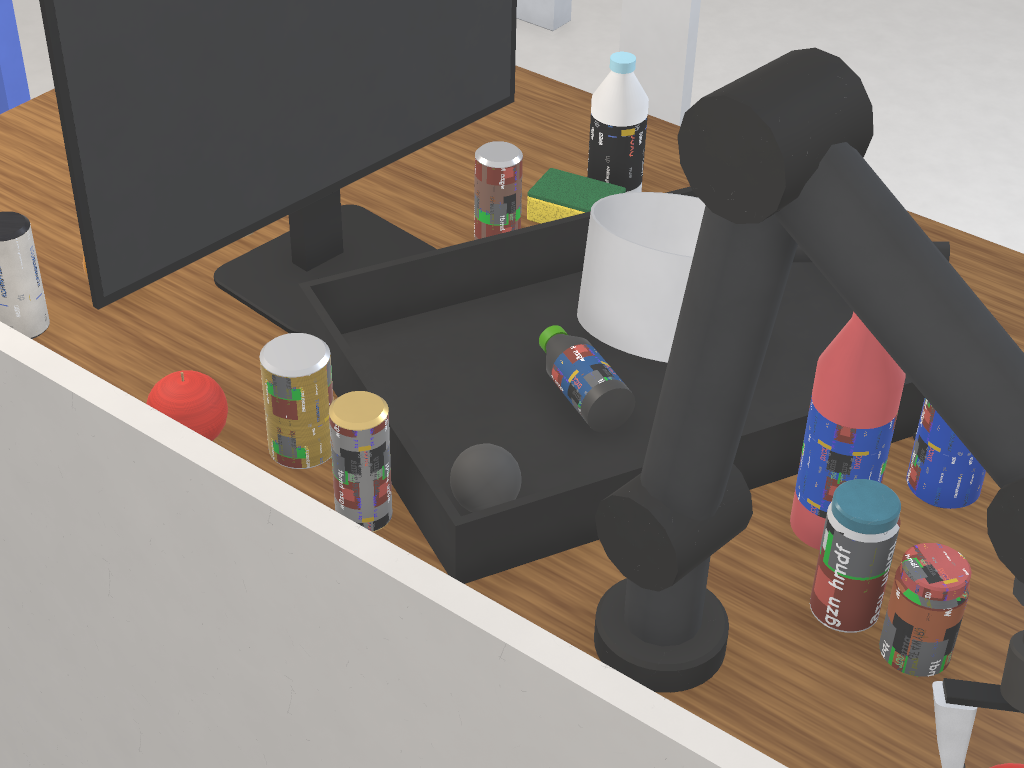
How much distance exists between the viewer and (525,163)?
201.9 cm

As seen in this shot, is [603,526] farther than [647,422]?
No

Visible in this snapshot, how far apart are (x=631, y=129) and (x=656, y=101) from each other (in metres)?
1.43

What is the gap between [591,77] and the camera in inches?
154.54

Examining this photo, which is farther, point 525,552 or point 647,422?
point 647,422

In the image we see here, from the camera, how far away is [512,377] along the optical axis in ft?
5.50

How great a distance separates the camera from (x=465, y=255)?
1.74 metres

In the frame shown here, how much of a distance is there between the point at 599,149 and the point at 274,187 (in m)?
0.42

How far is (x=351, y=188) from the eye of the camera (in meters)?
1.97

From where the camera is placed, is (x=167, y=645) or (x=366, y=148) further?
(x=366, y=148)

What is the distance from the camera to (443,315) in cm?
175.9

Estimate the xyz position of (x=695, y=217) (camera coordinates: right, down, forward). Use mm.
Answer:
(200, -182, 1756)

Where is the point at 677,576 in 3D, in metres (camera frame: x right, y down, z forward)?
(0.129, 0.150, 1.256)

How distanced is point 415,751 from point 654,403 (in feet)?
2.44

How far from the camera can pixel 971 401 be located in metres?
1.03

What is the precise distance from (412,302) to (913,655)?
2.213 feet

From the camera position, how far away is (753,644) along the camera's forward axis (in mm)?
1397
